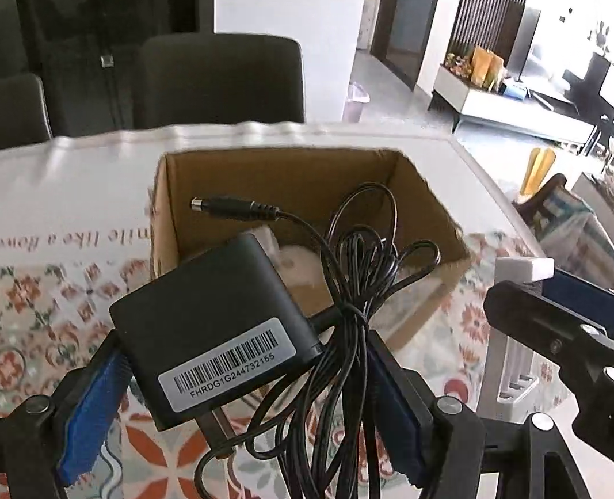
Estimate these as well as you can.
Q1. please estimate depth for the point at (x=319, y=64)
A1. That's 1.382 metres.

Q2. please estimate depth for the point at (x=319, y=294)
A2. That's 0.228 metres.

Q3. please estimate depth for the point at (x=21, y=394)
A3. That's 0.249 metres.

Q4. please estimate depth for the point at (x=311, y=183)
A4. That's 0.346 metres.

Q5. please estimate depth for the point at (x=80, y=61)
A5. That's 1.127 metres.

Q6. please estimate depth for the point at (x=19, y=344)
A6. That's 0.281 metres.

